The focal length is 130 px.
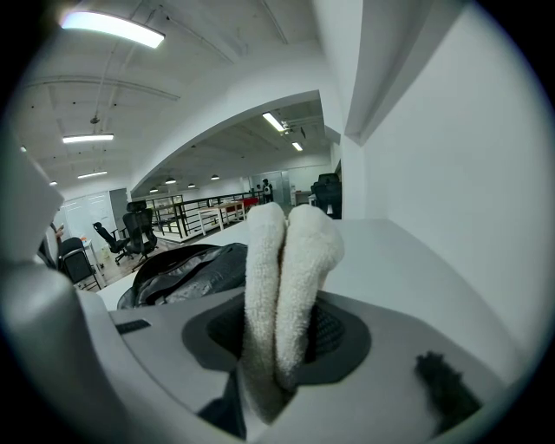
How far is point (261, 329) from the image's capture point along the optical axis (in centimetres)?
6.4

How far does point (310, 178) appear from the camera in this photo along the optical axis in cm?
518.8

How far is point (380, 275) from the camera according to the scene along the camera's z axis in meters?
0.246

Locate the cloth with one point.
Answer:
(286, 259)

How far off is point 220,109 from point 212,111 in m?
0.191

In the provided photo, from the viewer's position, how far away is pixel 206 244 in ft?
1.235

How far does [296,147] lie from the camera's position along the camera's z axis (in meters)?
4.825

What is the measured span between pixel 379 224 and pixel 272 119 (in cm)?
363.3

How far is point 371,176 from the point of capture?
89.0 cm

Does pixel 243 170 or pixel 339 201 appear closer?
pixel 339 201

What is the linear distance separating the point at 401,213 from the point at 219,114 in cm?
251.3

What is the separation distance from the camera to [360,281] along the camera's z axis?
0.244m

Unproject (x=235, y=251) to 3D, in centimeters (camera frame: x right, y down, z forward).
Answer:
(-8.9, 5.4, 25.2)

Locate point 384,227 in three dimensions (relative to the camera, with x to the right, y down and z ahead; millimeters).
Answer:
(492, 12, 518)

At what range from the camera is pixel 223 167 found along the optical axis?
5.052 m

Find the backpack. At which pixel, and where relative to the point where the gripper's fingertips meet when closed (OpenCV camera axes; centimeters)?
(187,274), offset (-14.7, 3.0, 7.9)

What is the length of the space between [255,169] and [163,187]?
4.403m

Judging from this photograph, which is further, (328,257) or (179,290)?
(179,290)

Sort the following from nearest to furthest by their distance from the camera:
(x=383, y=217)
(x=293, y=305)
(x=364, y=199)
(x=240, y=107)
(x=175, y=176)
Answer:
(x=293, y=305)
(x=383, y=217)
(x=364, y=199)
(x=240, y=107)
(x=175, y=176)
